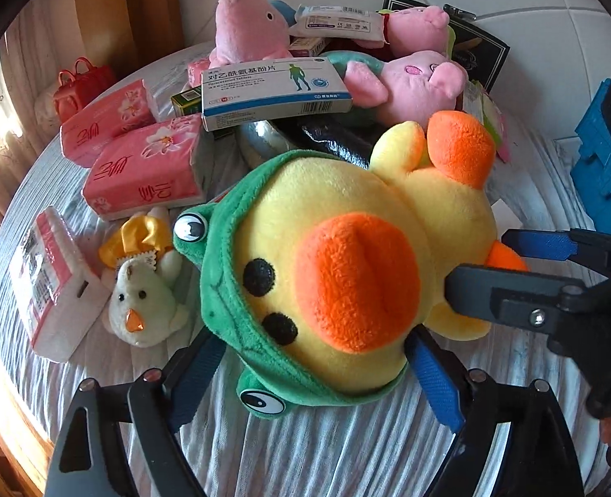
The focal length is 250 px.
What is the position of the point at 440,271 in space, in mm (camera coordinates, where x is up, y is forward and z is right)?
(-10, 108, 64)

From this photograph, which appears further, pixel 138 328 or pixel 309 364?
pixel 138 328

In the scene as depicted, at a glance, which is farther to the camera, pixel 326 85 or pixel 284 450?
pixel 326 85

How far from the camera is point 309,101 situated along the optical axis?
0.555ft

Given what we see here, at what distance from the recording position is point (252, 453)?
0.114 meters

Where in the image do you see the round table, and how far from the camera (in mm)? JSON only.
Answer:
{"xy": [334, 463], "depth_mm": 115}

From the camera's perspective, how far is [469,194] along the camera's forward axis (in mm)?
108

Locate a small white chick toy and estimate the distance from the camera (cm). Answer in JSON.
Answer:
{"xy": [142, 302], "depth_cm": 12.8}

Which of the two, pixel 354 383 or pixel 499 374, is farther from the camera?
pixel 499 374

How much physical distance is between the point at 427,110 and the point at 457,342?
19.2cm

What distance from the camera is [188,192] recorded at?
177mm

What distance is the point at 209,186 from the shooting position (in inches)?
7.93

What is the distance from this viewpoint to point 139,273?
0.129 m

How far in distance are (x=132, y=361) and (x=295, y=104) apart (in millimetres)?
219

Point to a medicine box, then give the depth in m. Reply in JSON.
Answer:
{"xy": [272, 91], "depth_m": 0.167}

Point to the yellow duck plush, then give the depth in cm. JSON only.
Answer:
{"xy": [347, 273], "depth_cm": 7.5}

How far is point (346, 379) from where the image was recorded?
87 mm

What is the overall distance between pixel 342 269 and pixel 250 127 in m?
0.166

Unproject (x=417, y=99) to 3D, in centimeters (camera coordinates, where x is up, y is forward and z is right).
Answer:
(12.9, 17.7, 9.6)

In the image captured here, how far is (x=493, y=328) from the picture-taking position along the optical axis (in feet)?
0.541

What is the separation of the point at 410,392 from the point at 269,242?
14.0 cm
